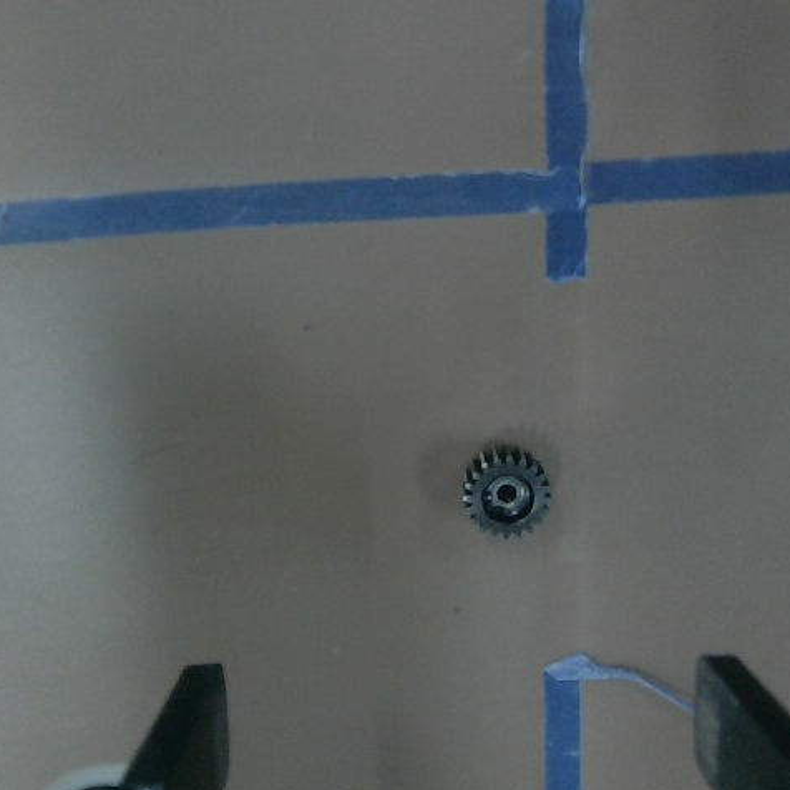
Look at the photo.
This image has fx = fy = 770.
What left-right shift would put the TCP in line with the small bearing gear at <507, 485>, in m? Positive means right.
0.016
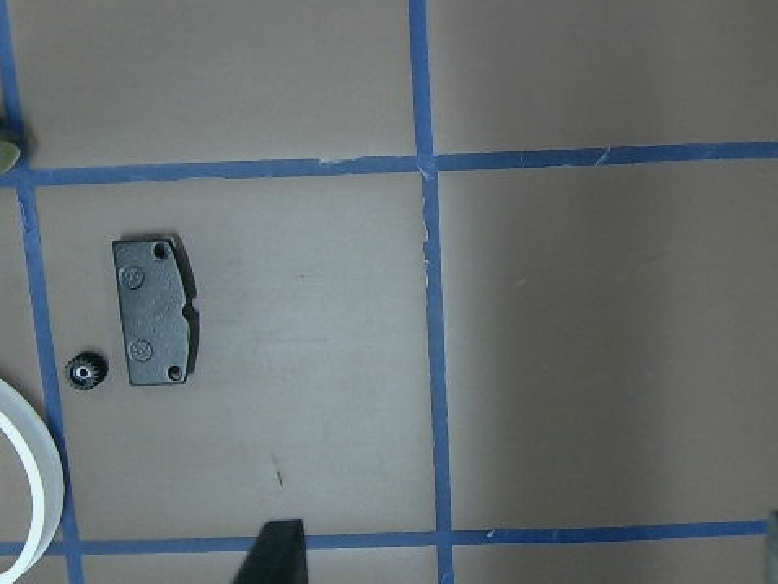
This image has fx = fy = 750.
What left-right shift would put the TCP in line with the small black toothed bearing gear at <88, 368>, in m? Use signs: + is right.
-0.246
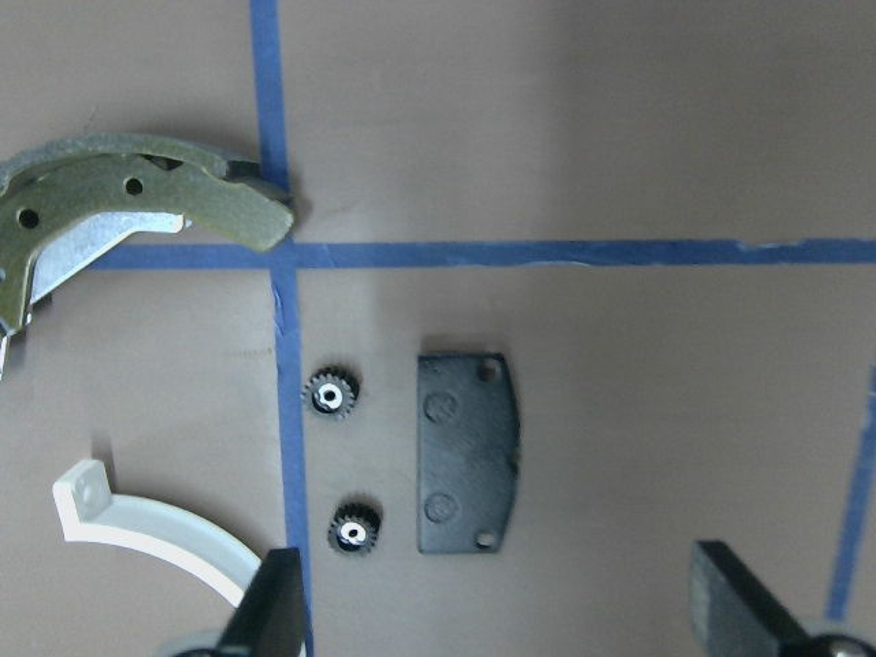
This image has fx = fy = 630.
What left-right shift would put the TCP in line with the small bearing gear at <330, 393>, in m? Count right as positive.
-0.058
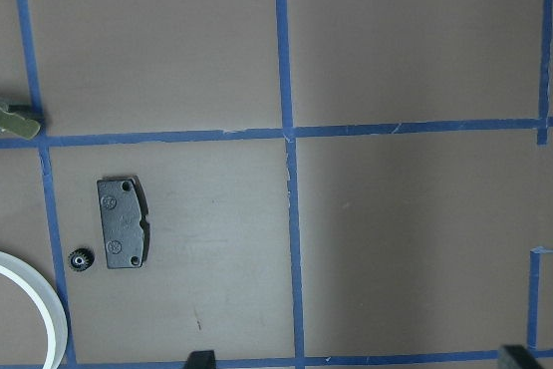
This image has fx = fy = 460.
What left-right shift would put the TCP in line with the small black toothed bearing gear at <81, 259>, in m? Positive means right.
-0.251
